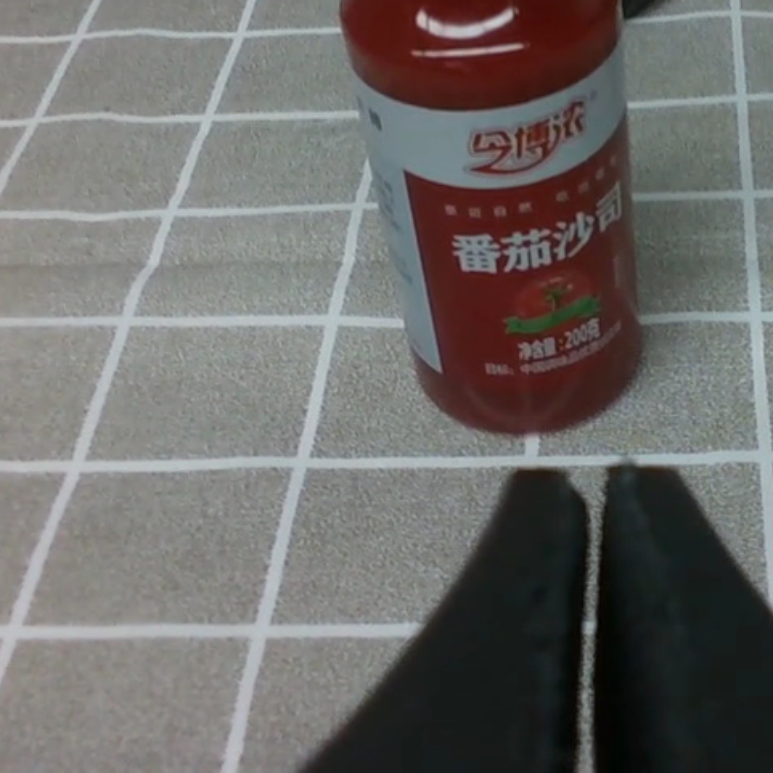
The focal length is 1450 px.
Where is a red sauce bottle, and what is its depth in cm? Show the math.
Pixel: (500, 97)
Edge pixels: (343, 32), (621, 16)
Span in the image = sqrt((621 - 343)^2 + (32 - 16)^2) = 278 px
Real span: about 5.0 cm
Depth = focal length * real span / span in the image = 1450 * 5.0 / 278 = 26.1 cm
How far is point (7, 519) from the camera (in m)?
0.306
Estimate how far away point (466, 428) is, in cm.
31.6
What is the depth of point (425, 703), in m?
0.080
